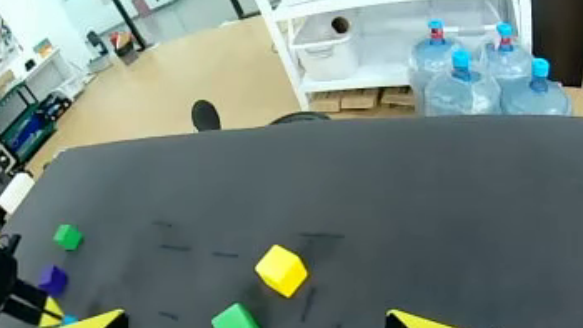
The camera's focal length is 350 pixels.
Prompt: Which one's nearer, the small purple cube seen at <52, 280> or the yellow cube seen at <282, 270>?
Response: The yellow cube

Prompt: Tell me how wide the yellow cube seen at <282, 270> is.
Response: 4.2 cm

